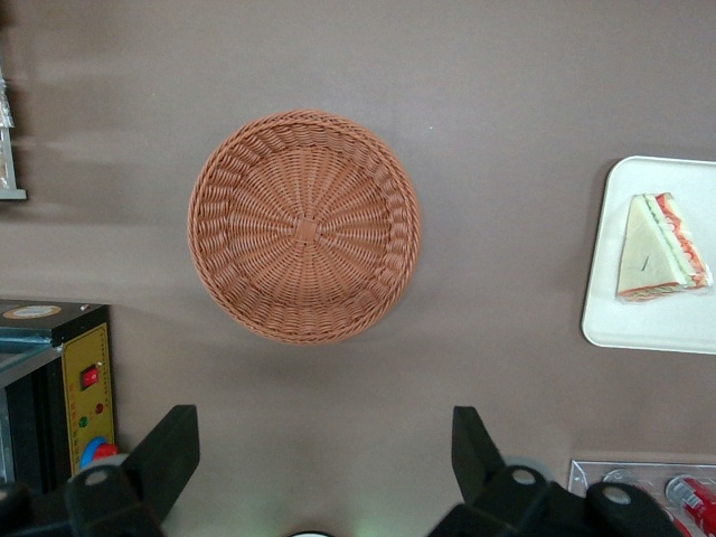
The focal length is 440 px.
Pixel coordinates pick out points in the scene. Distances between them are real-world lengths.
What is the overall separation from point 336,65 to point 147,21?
24.5 cm

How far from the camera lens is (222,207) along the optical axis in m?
0.570

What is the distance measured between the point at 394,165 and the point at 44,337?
457mm

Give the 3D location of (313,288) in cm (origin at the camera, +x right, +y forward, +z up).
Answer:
(-6.5, 60.1, -1.9)

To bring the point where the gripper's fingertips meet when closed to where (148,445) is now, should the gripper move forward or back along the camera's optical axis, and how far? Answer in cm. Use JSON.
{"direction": "back", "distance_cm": 4.4}

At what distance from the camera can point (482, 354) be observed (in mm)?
628

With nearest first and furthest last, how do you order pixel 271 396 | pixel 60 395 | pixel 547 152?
pixel 60 395, pixel 547 152, pixel 271 396

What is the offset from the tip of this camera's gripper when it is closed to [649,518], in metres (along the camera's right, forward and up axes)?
(0.072, -0.074, 0.002)

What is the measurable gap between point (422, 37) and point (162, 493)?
57.8cm

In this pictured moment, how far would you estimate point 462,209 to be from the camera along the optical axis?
0.590 meters

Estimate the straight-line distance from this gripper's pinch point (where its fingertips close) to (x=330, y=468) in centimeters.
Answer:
55.8

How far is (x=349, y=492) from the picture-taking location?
67.1cm

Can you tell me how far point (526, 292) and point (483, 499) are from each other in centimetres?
55.5

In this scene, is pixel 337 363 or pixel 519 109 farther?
pixel 337 363

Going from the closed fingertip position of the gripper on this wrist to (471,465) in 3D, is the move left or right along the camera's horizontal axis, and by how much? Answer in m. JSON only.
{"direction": "right", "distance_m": 0.043}

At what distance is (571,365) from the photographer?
63.1 centimetres

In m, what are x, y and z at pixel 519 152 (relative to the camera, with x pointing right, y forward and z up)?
(0.211, 0.576, 0.162)

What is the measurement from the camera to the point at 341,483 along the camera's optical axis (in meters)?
0.668

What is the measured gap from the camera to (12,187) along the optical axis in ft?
1.846

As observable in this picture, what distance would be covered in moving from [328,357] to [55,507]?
0.535 meters

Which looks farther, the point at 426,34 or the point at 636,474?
the point at 636,474

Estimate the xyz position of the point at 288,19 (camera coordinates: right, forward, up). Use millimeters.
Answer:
(-92, 546, 323)

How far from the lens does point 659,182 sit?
58.2 centimetres

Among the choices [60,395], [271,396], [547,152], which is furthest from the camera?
[271,396]

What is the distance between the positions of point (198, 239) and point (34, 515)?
0.484 metres

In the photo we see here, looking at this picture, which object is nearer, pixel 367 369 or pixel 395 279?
pixel 395 279

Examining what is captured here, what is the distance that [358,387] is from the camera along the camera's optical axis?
639mm
